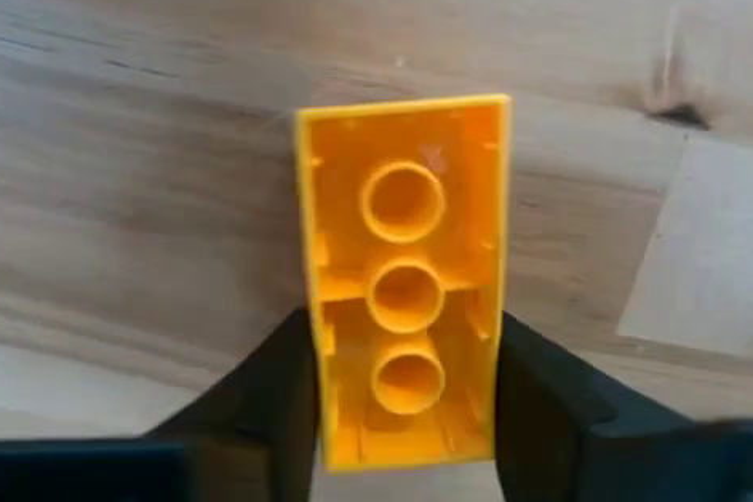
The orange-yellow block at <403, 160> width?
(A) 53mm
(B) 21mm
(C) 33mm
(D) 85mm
C
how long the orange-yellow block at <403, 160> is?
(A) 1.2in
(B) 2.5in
B
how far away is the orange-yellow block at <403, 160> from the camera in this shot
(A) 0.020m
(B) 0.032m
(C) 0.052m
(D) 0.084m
D
